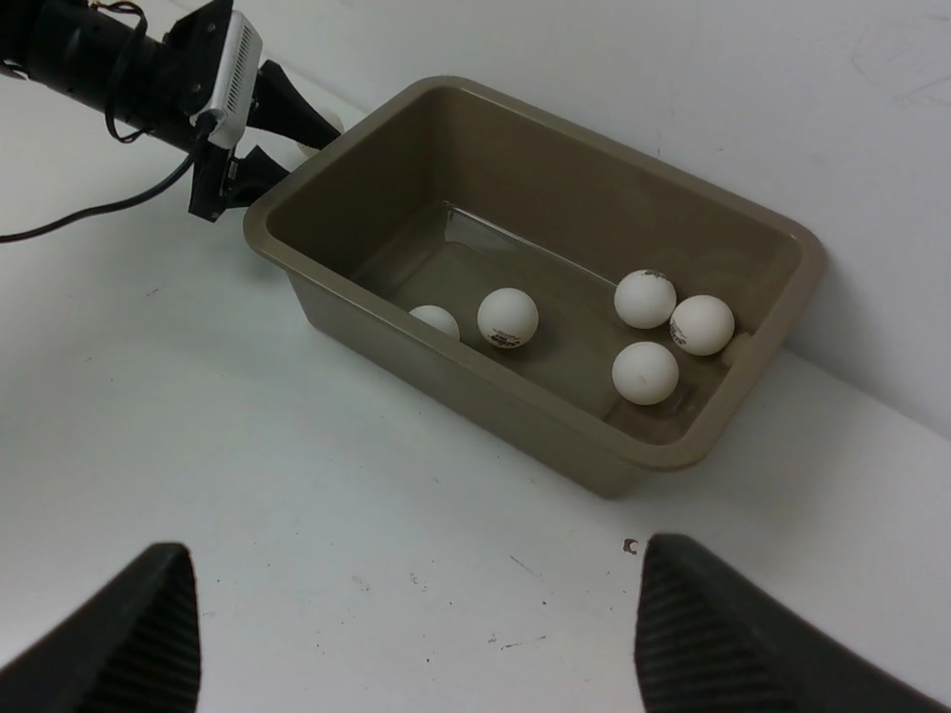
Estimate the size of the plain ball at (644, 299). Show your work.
True size ≈ 4.0 cm
Opposite edges: (614, 299), (676, 299)
Apparent size = 676 - 614 = 62 px
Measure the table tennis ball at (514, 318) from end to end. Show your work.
True size ≈ 4.0 cm
Opposite edges: (476, 318), (538, 318)
Apparent size = 538 - 476 = 62 px
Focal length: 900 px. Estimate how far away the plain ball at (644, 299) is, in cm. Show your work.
Depth = focal length × true size / apparent size = 900 × 4.0 / 62 = 58.1 cm
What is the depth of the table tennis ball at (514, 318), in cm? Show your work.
Depth = focal length × true size / apparent size = 900 × 4.0 / 62 = 58.1 cm
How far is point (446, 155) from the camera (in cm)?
68.4
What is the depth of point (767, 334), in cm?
50.4
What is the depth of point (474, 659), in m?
0.47
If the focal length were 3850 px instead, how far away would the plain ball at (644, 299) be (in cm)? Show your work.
Depth = focal length × true size / apparent size = 3850 × 4.0 / 62 = 248.4 cm
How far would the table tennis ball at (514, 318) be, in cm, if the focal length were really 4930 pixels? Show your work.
Depth = focal length × true size / apparent size = 4930 × 4.0 / 62 = 318.1 cm
